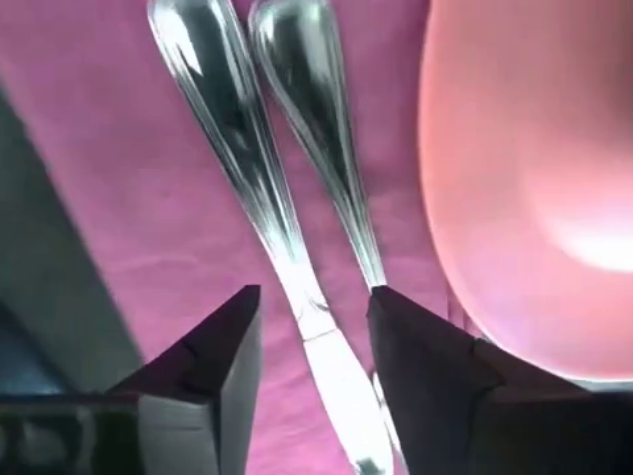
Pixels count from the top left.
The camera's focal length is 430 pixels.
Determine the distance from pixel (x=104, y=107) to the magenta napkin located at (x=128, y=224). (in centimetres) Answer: 3.1cm
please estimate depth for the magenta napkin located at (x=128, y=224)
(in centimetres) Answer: 11.4cm
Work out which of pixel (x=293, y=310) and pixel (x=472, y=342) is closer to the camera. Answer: Pixel (x=472, y=342)
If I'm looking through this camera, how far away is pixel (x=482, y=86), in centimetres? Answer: 12.2cm
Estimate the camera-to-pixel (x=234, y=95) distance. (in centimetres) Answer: 10.6cm
